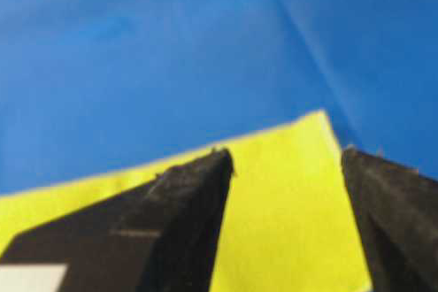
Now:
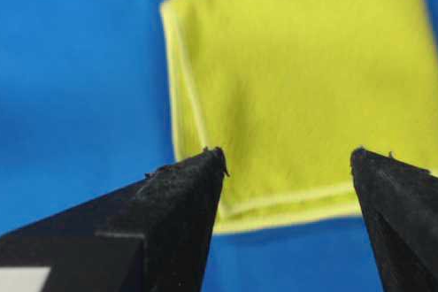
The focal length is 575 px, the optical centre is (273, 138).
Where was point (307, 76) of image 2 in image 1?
hidden
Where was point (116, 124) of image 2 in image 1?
out of view
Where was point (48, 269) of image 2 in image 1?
on the gripper
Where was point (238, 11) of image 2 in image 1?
[23, 200]
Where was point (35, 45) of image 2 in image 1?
out of view
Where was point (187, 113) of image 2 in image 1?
out of view
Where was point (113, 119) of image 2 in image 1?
out of view
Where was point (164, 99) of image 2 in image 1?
out of view
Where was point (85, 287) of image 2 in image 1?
on the gripper
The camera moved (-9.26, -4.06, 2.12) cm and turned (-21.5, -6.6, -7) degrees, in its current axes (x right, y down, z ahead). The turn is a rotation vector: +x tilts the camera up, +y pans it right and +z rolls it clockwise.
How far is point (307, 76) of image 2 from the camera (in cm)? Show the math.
Match in image 1: hidden, so can't triangulate
Depth ≈ 33.9 cm
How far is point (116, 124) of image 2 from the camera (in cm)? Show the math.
Match in image 1: out of view, so can't triangulate
Depth ≈ 35.8 cm
